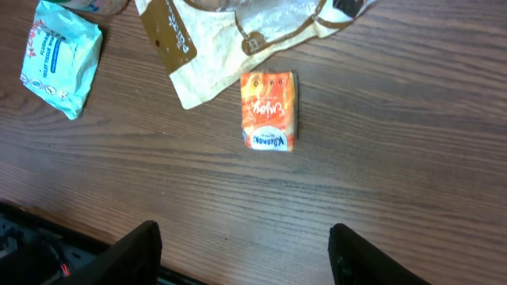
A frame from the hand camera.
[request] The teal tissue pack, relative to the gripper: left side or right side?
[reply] left
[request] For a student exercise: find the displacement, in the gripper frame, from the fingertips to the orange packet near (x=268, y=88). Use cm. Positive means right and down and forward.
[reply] (1.5, -1.7, 16.6)
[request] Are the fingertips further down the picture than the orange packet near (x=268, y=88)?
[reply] yes
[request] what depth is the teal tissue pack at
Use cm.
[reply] 29.1
